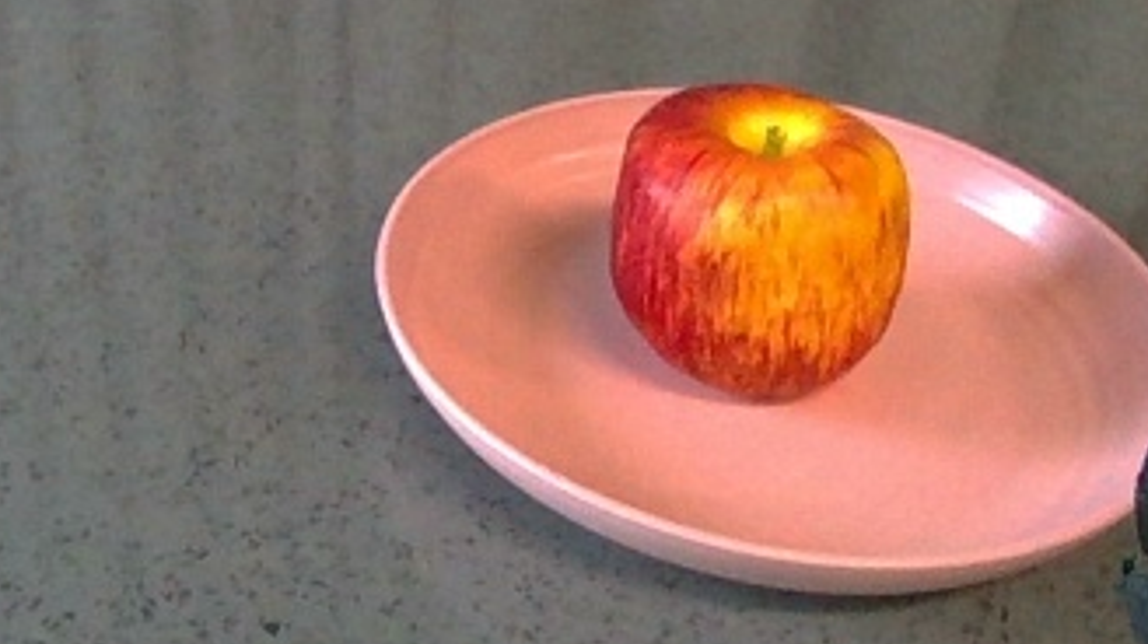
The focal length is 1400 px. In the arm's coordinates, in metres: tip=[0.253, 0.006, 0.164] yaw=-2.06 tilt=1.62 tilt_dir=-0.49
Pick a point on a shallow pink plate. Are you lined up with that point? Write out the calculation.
Shallow pink plate: at (1016, 456)
Going straight down, the gripper lands: below the image
Error right in the image ≈ 0.138 m
Error up in the image ≈ 0.172 m
Image right, in the arm's axes = (cos(yaw), sin(yaw)) = (cos(-2.06), sin(-2.06)) = (-0.470, -0.883)
Image up, in the arm's axes = (-sin(yaw), cos(yaw)) = (0.883, -0.470)
Move = error right × image right + error up × image up = 0.138 × (-0.470, -0.883) + 0.172 × (0.883, -0.470) = (0.087, -0.203) m
Goal = tip + move = (0.253, 0.006) + (0.087, -0.203) = (0.340, -0.197) m
Length of the move = √(0.087² + (-0.203)²) = 0.221 m
Lined up (within 0.02 m)? 0.221 ≥ 0.02, so no
